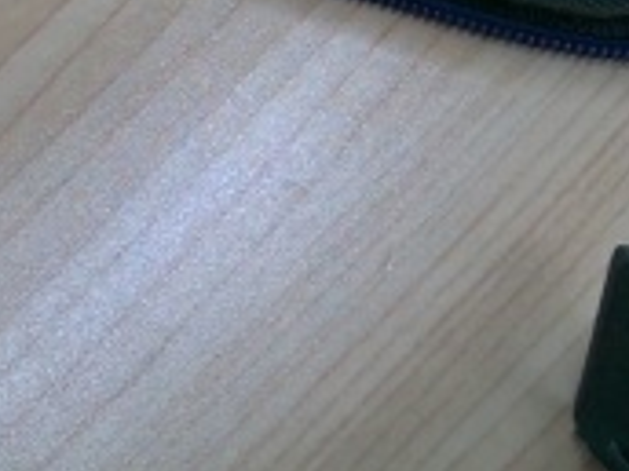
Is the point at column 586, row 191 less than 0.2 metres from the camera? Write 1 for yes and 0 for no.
1
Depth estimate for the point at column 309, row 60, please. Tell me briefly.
Its depth is about 0.124 metres.
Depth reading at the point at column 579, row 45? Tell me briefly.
About 0.133 metres from the camera.
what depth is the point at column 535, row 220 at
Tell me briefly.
Somewhere near 0.119 metres.
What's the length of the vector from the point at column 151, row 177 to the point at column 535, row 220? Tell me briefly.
Just about 0.053 metres.
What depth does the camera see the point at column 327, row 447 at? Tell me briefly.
Around 0.098 metres.
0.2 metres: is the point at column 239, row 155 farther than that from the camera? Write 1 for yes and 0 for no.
0
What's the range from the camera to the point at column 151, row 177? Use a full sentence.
The camera is 0.110 metres from the point at column 151, row 177.
